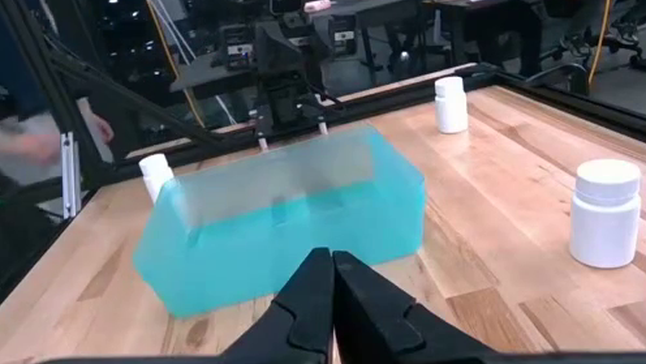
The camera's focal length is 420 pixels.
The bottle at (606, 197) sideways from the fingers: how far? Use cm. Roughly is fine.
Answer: right: 19 cm
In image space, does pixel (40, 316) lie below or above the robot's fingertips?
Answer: below
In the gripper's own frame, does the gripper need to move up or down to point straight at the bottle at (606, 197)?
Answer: down
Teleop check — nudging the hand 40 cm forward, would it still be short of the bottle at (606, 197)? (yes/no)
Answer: no
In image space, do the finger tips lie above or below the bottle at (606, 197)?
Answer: below
